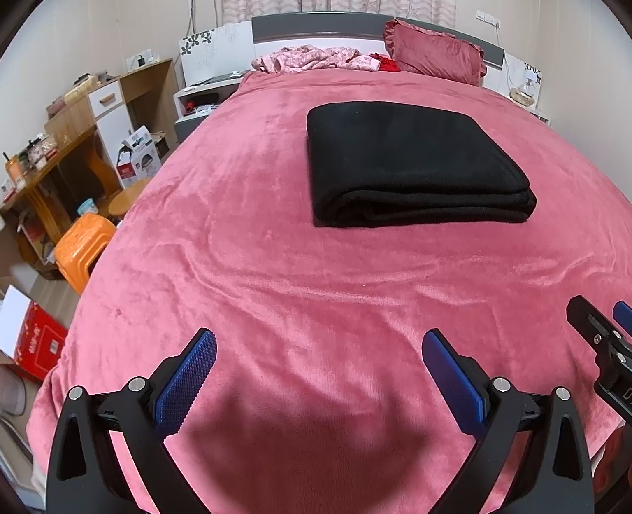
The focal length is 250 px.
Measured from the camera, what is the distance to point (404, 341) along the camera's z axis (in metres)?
0.193

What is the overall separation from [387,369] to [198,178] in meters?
0.365

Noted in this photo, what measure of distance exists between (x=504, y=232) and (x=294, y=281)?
0.265 metres

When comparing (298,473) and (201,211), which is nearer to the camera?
(298,473)

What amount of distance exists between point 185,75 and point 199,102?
0.924 feet

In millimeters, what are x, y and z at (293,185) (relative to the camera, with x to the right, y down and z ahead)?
(-29, -92, 315)

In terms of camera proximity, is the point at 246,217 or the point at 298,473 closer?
the point at 298,473

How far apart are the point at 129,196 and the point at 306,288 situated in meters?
0.993

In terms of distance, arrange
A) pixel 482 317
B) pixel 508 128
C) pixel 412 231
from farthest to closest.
1. pixel 508 128
2. pixel 412 231
3. pixel 482 317

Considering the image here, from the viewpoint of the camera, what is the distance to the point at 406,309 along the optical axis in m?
0.211

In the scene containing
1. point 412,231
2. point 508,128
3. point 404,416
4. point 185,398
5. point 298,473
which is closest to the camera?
point 185,398

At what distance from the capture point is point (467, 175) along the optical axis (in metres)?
0.243

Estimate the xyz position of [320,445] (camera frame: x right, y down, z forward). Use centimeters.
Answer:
(0.2, 13.2, 14.3)

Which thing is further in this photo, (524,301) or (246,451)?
(524,301)

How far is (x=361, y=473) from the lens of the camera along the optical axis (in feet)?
0.413

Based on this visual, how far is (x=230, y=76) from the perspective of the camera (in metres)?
1.233

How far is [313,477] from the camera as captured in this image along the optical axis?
12.6 cm

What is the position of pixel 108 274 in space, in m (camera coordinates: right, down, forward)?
(-0.268, 0.021, 0.246)

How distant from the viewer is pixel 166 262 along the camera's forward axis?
0.250 metres

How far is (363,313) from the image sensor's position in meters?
0.212

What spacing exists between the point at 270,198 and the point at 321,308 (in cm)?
15.4

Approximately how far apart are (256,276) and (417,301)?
0.153 meters

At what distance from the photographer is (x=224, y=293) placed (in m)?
0.228
